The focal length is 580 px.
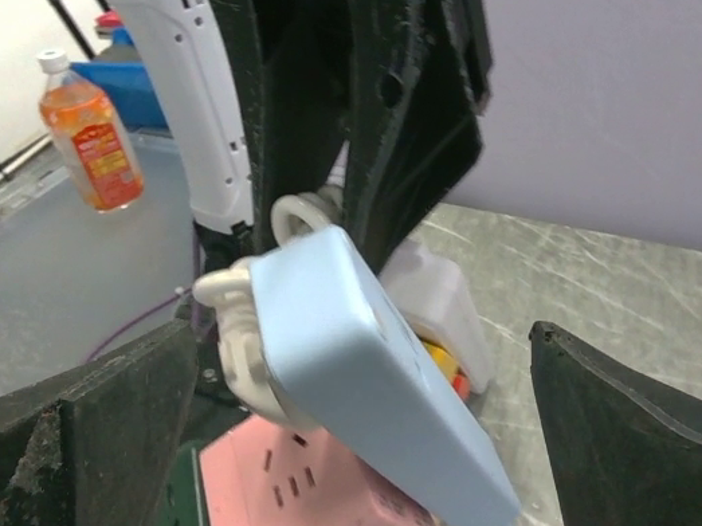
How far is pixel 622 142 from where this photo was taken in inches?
24.04

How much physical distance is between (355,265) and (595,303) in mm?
488

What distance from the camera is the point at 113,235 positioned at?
760 mm

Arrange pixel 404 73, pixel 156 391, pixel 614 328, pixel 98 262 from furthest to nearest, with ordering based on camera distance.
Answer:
pixel 98 262, pixel 614 328, pixel 404 73, pixel 156 391

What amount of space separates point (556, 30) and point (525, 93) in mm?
75

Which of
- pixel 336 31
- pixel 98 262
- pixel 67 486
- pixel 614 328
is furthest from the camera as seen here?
pixel 98 262

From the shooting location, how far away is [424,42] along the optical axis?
0.554ft

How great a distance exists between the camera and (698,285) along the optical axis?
57.2 centimetres

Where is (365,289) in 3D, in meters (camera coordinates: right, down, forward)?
(0.004, 0.007, 0.146)

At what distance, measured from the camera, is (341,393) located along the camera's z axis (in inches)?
5.53

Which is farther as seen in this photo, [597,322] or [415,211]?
[597,322]

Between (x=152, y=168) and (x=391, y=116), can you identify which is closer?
(x=391, y=116)

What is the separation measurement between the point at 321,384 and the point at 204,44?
33.0 cm

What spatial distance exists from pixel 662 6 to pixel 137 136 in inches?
30.80

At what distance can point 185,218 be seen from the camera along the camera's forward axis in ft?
2.522

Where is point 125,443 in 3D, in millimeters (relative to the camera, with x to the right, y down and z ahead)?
(-42, 33, 110)

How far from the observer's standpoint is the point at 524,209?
28.22 inches

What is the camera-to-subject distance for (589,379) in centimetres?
10.2

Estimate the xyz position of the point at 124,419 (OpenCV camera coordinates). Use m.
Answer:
(-0.042, 0.029, 0.110)

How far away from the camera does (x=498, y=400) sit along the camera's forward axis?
1.636 ft

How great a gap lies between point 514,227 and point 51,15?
2.649 m

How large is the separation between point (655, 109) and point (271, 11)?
0.521m

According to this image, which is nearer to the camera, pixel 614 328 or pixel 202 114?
pixel 202 114
